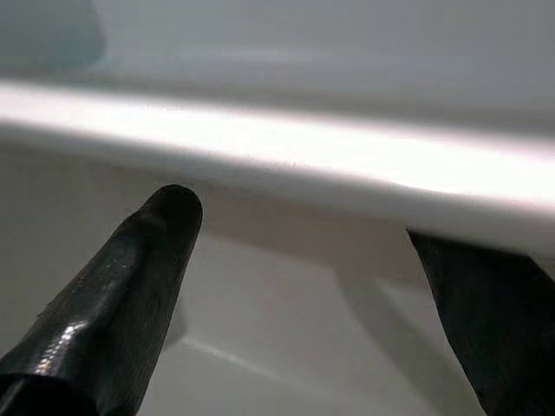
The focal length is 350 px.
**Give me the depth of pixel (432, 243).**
About 0.079 metres

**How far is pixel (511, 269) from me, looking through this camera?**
About 0.064 metres

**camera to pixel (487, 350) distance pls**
About 0.065 metres

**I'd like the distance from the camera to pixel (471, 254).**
About 0.070 metres

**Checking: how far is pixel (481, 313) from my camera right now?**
About 0.066 metres

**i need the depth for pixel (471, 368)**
About 0.070 metres

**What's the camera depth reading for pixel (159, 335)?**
About 0.069 metres

